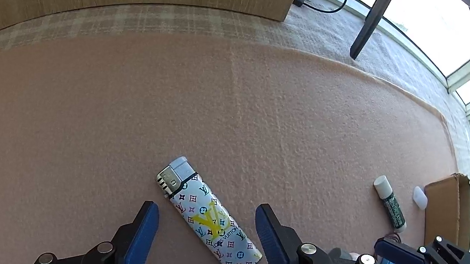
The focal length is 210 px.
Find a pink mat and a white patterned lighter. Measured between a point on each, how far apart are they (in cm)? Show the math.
Pink mat: at (67, 128), depth ≈ 13.4 cm
White patterned lighter: at (230, 242), depth ≈ 12.1 cm
Offset across the image ≈ 13.9 cm
Depth offset = 13.4 − 12.1 = 1.3 cm
Total distance = √(offset across the image² + depth offset²) = √(13.9² + 1.3²) = 14.0 cm
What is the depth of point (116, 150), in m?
0.137
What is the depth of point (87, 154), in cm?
13.1
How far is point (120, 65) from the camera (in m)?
0.157
